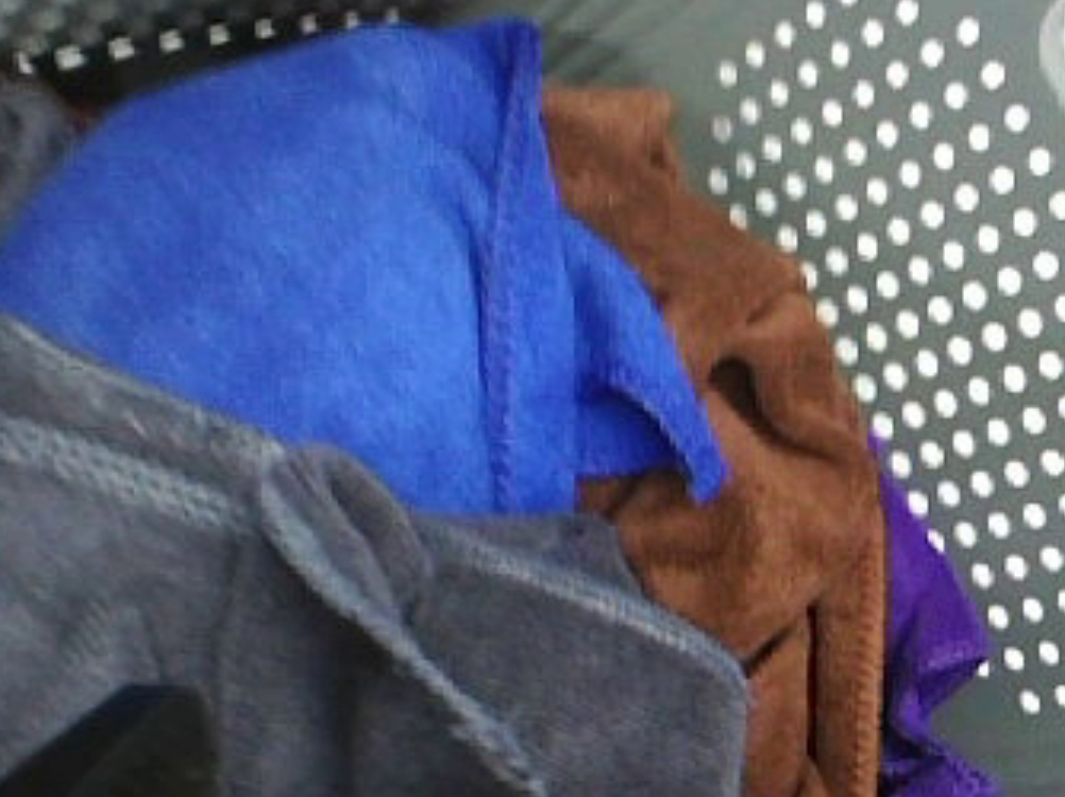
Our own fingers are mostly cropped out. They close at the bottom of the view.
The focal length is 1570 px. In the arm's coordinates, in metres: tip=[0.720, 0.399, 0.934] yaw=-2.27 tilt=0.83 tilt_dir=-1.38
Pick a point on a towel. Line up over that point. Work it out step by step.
Towel: pixel (773, 562)
Where the gripper would land: (98, 782)
Offset right in the image ≈ 0.124 m
Offset up in the image ≈ 0.043 m
Image right, in the arm's axes = (cos(yaw), sin(yaw)) = (cos(-2.27), sin(-2.27)) = (-0.644, -0.765)
Image up, in the arm's axes = (-sin(yaw), cos(yaw)) = (0.765, -0.644)
Move = offset right × image right + offset up × image up = 0.124 × (-0.644, -0.765) + 0.043 × (0.765, -0.644) = (-0.047, -0.123) m
Target = tip + move = (0.720, 0.399) + (-0.047, -0.123) = (0.673, 0.276) m
Length of the move = √((-0.047)² + (-0.123)²) = 0.132 m
Lined up before the move (within 0.02 m)? 0.132 ≥ 0.02, so no
